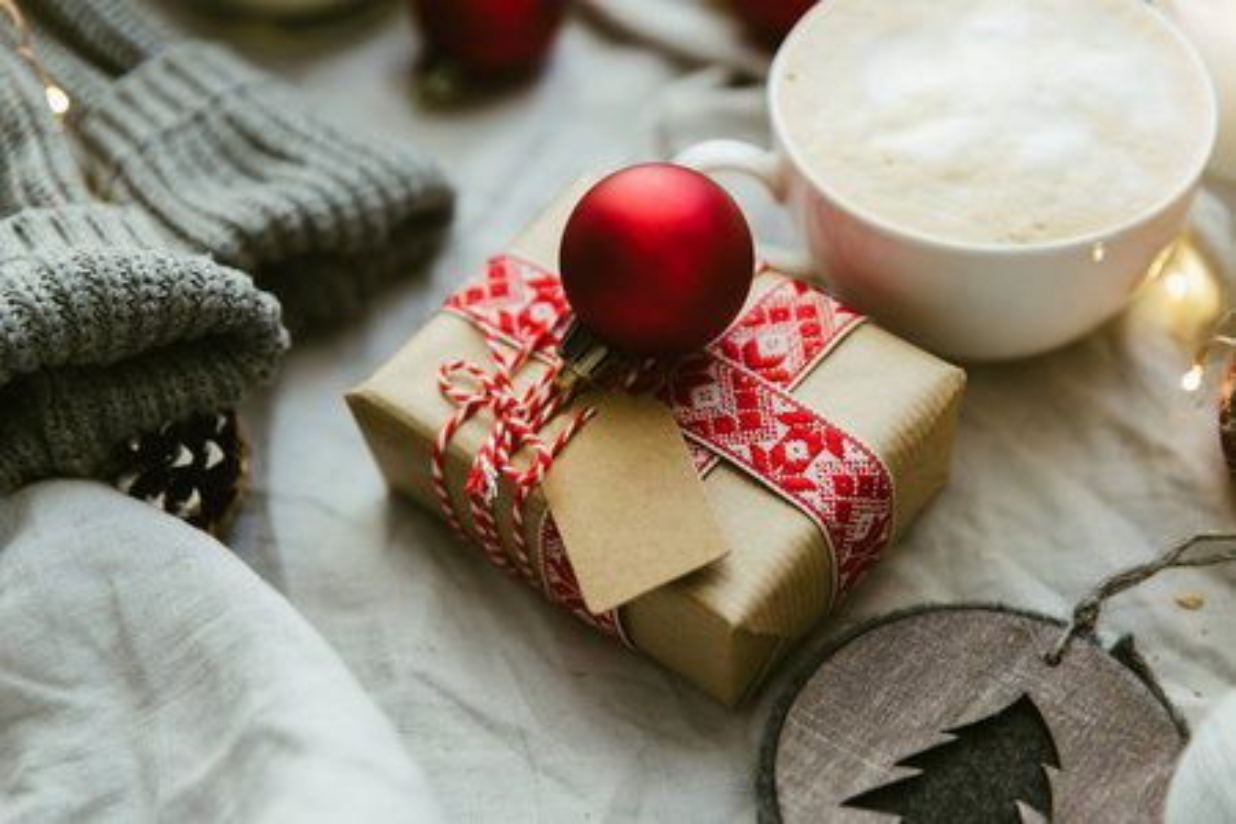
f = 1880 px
Prompt: Find the distance between the red and white twine and the camera.
Response: 436 millimeters

Prompt: need distance the red patterned ribbon at (721, 416) to the red and white twine at (501, 443)
Response: 51 millimeters

Prompt: For a two-finger grasp, how wide is the red christmas ornament ball at (657, 259)?
Response: 43 millimeters

Prompt: how wide the blank kraft gift tag is?
Response: 35 millimeters

Prompt: The red patterned ribbon — depth?
Response: 438 millimeters

Prompt: The length of the wrapped gift box is what?
Response: 136 millimeters

